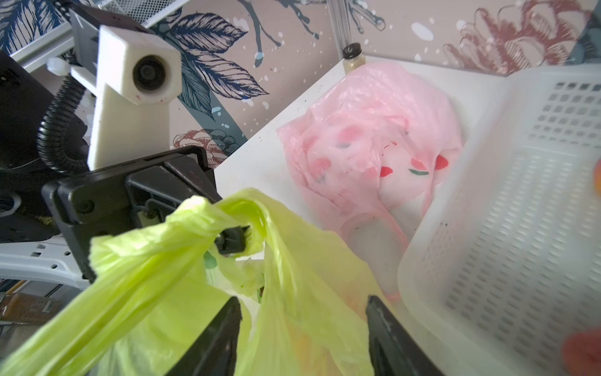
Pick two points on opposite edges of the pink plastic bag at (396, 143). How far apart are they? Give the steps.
True size ≈ 30.3 cm
Edges: (313, 209), (449, 103)
Size in pixels = √((449 - 313)² + (209 - 103)²) = 172 px
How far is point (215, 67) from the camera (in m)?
0.571
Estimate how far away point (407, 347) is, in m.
0.066
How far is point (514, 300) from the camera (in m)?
0.239
